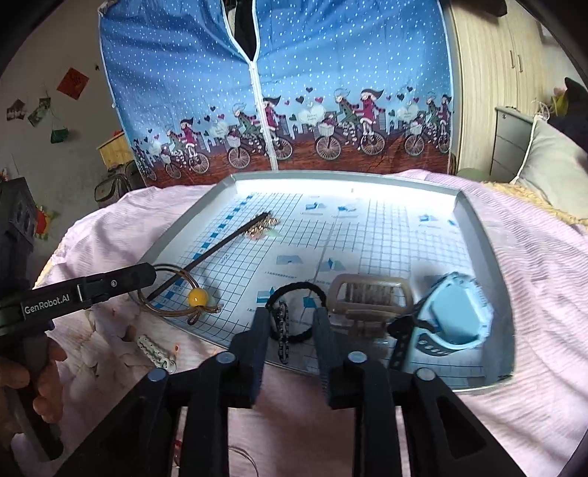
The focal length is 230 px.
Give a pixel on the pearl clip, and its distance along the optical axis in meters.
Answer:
(156, 353), 0.161 meters

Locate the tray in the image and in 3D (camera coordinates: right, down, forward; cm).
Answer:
(393, 245), at (10.3, 0.6, 22.2)

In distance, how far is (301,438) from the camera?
0.101 metres

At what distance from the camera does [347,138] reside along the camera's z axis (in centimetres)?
78.9

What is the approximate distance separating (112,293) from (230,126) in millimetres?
848

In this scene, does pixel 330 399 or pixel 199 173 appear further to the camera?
pixel 199 173

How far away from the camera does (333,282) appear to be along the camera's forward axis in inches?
6.42

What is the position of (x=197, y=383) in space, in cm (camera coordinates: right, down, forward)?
(-3.1, 4.6, 5.8)

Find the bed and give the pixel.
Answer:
(547, 280)

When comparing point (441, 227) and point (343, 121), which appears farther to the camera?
point (343, 121)

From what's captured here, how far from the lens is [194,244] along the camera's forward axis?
276mm

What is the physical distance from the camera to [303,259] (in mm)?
227

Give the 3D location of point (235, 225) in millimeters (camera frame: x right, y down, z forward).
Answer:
(-76, -18, 294)

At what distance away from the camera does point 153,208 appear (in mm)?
374

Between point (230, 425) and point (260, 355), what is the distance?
3.61 inches

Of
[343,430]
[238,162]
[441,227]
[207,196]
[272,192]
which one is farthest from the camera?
[238,162]

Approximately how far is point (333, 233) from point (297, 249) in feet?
0.146

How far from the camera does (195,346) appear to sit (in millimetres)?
166

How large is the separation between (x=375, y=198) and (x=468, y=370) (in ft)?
0.783

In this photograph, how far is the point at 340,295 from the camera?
0.160 metres
